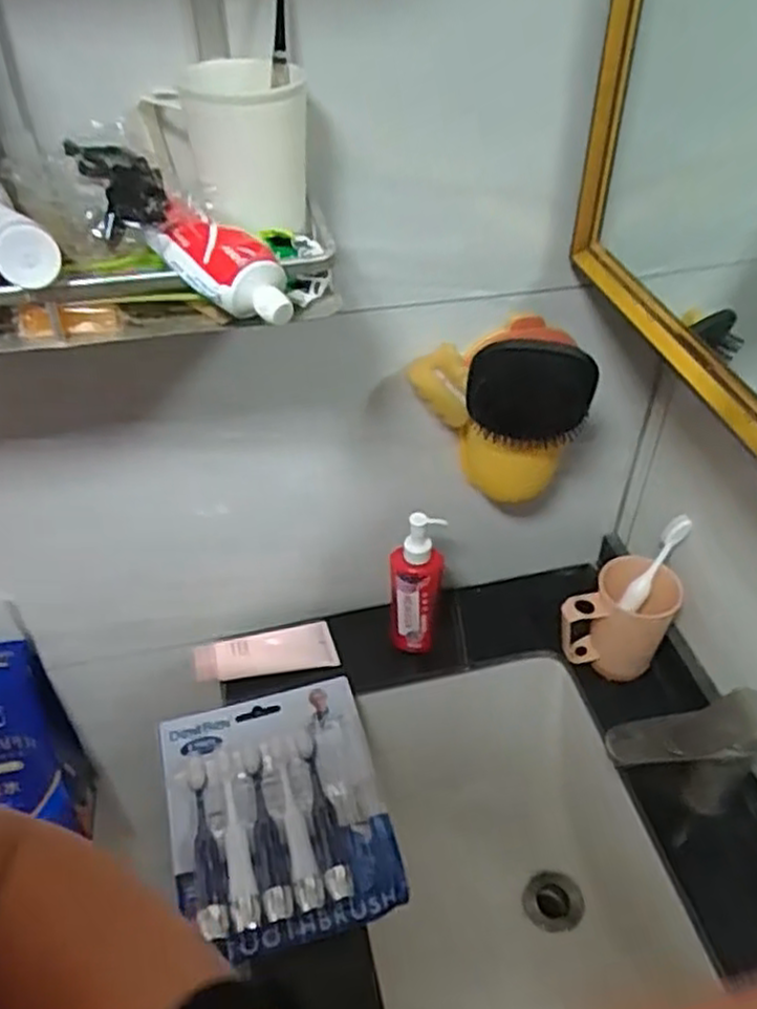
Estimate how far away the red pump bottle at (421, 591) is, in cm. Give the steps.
Opposite edges: (419, 511), (411, 653)
Physical size ~ 14.3 cm
Size in pixels = sqrt((419 - 411)**2 + (653 - 511)**2) = 142 px
Focal length ~ 780 px
Distance = focal length * physical size / size in pixels = 780 * 14.3 / 142 = 78.5 cm
